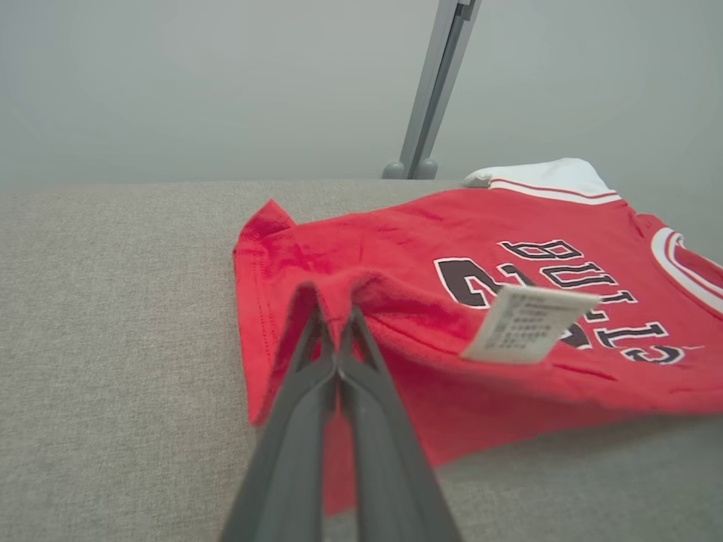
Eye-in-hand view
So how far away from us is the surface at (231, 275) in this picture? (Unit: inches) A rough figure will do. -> Around 10 in
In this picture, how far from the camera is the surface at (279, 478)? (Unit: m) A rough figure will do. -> Around 0.06 m
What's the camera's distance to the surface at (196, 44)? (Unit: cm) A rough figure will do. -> Around 48 cm
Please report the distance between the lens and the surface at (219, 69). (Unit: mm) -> Around 513 mm
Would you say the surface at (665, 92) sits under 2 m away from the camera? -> Yep
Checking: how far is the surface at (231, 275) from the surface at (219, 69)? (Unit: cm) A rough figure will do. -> Around 41 cm
